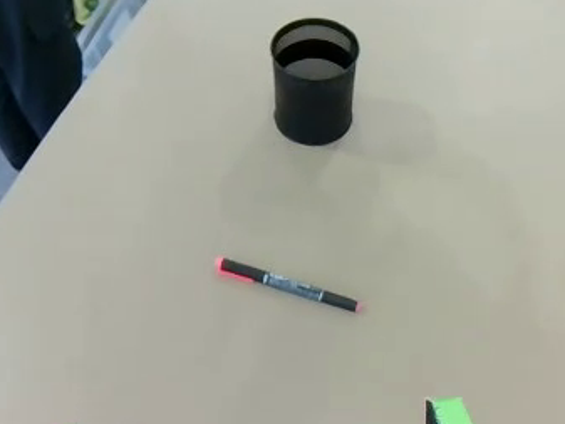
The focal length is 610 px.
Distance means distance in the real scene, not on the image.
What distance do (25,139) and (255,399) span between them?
128.1 centimetres

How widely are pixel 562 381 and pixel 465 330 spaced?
10.3 cm

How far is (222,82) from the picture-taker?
0.669m

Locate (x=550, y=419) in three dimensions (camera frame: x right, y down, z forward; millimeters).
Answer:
(237, 177, 474)

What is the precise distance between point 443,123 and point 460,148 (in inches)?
1.39

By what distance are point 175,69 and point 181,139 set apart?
0.341 ft

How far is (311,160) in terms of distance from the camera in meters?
0.614

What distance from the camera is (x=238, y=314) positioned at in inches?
20.93

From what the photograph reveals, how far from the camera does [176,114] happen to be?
64.8cm

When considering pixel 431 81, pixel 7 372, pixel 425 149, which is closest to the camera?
pixel 7 372

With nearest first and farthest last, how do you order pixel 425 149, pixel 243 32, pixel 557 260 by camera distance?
pixel 557 260, pixel 425 149, pixel 243 32

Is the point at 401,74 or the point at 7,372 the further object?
the point at 401,74

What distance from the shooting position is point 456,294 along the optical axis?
0.537 m

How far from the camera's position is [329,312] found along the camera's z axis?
531mm

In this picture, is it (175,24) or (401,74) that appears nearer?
(401,74)

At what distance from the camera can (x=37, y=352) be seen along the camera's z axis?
0.516 metres

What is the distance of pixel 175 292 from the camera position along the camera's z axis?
0.544 metres

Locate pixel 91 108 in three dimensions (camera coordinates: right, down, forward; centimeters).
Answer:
(-21.4, -12.0, 65.8)

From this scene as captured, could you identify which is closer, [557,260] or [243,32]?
[557,260]

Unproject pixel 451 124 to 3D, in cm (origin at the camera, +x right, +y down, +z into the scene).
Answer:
(18.2, -9.5, 63.4)

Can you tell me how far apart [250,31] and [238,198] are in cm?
23.6

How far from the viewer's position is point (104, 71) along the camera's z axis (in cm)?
68.5
